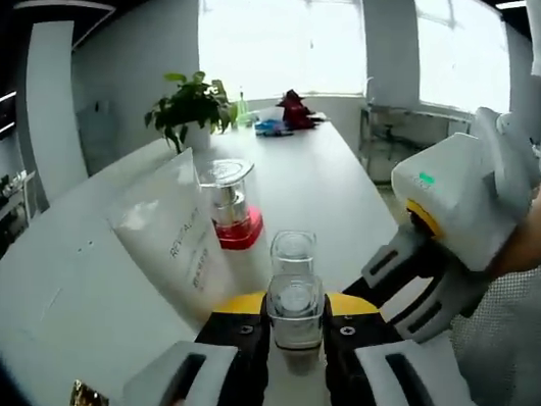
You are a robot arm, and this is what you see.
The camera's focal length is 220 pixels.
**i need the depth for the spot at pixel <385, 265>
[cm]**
14

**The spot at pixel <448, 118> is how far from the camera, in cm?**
154

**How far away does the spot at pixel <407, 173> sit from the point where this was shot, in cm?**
9

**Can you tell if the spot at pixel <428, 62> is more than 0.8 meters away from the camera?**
yes

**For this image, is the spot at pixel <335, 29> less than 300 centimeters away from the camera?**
yes

